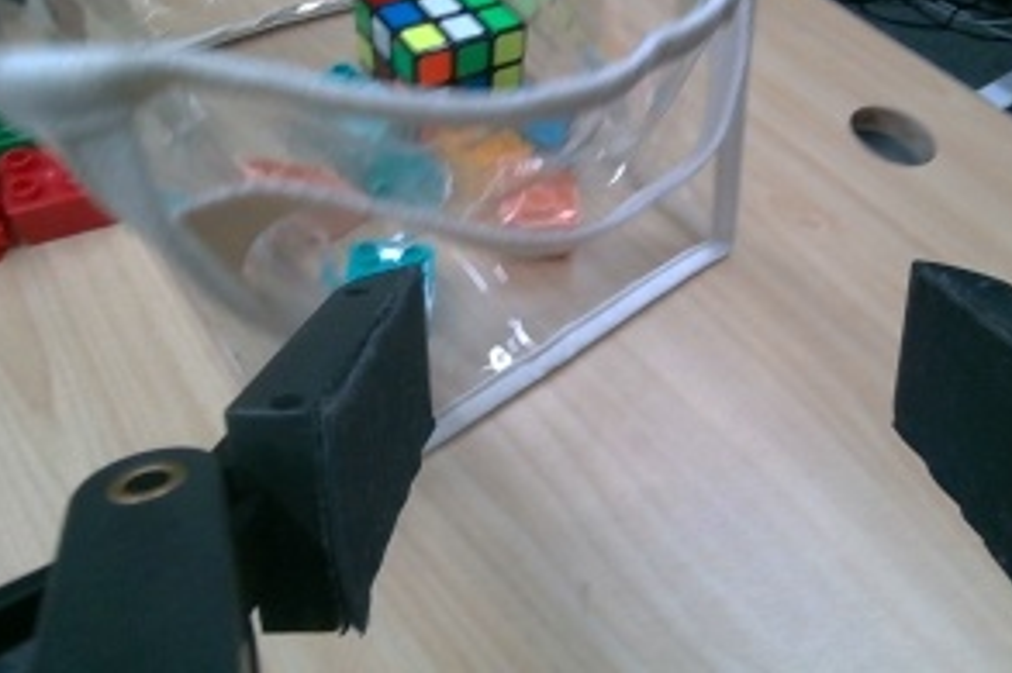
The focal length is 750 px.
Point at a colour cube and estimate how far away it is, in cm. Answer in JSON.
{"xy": [440, 32], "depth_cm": 31.3}
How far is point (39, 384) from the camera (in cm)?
24.9
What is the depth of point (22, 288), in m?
0.27
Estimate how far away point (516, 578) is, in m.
0.24
